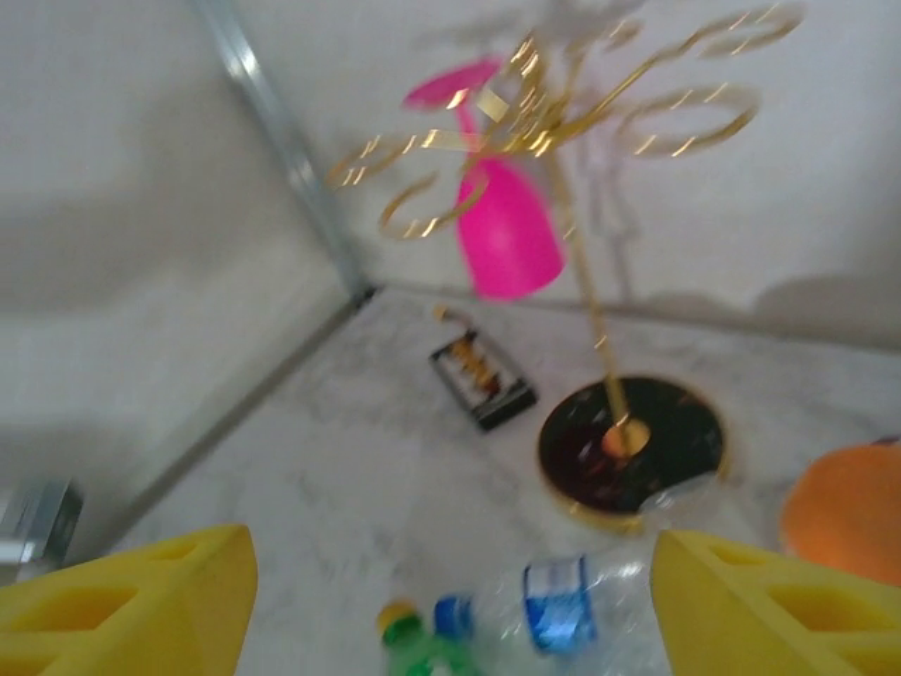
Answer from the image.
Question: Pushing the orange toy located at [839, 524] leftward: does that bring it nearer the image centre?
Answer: yes

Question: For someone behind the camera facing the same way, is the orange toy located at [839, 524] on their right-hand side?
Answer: yes

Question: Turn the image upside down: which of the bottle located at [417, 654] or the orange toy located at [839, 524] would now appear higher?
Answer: the bottle

